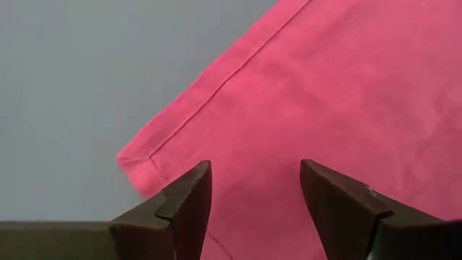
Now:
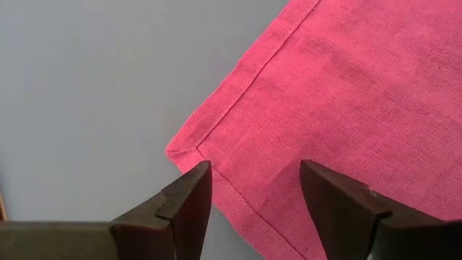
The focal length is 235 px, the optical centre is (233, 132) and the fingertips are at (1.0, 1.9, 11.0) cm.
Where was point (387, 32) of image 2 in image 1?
[339, 66]
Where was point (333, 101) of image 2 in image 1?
[288, 122]
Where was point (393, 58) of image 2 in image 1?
[343, 90]
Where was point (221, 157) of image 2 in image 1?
[174, 167]
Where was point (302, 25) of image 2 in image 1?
[264, 48]
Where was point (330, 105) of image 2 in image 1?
[286, 124]
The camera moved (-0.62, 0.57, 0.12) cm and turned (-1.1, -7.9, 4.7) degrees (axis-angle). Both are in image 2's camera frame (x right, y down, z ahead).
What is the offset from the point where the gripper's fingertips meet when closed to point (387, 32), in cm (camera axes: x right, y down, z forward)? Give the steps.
In image 1: (339, 66)
Lens distortion: small, but the shift is too small to rely on once the turn is undone
Depth ~ 11.9 cm
Right of the camera ~ 7.9 cm
Down from the camera ~ -5.2 cm
Offset = (right, down, depth) - fingertips = (7.9, -5.2, 11.9) - (1.0, 1.9, 11.0) = (6.9, -7.1, 0.9) cm
Between the fingers? no
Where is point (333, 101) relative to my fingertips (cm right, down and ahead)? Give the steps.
In image 1: (288, 122)
Lens distortion: small, but the shift is too small to rely on once the turn is undone
Depth ~ 11.9 cm
Right of the camera = (x - centre x) * depth / focal length = (333 - 233) * 11.9 / 235 = 5.1 cm
Down from the camera = (y - centre y) * depth / focal length = (101 - 132) * 11.9 / 235 = -1.6 cm
Offset = (right, down, depth) - fingertips = (5.1, -1.6, 11.9) - (1.0, 1.9, 11.0) = (4.1, -3.5, 0.9) cm
Between the fingers? no
